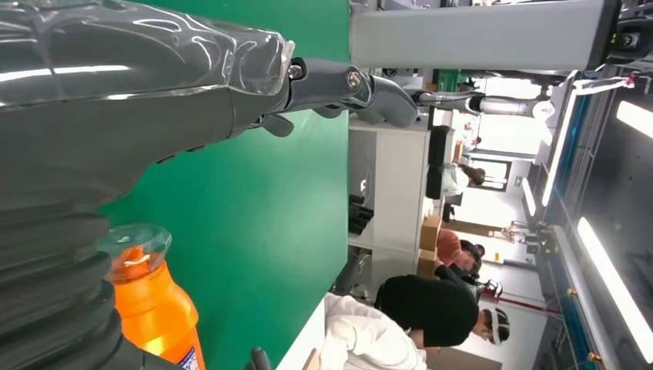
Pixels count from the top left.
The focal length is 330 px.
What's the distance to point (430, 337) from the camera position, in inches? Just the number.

84.0

